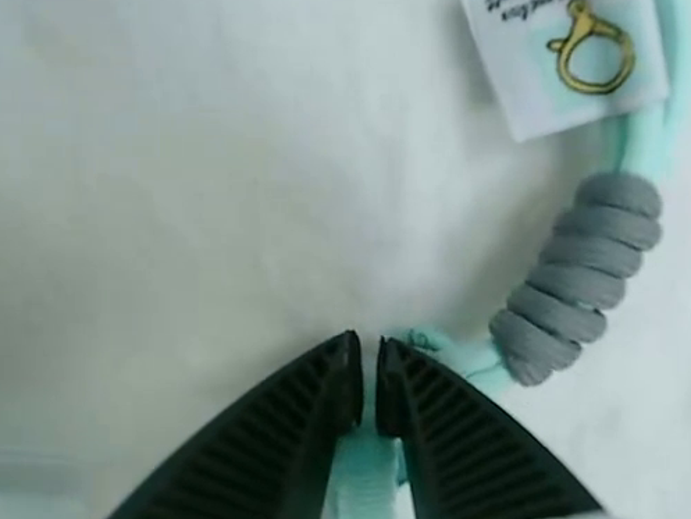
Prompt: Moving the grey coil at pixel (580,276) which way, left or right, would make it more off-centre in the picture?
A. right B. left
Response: A. right

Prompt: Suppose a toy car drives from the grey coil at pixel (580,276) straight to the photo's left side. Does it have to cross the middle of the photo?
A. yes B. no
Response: A. yes

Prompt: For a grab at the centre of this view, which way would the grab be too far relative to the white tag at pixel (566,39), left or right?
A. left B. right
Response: A. left

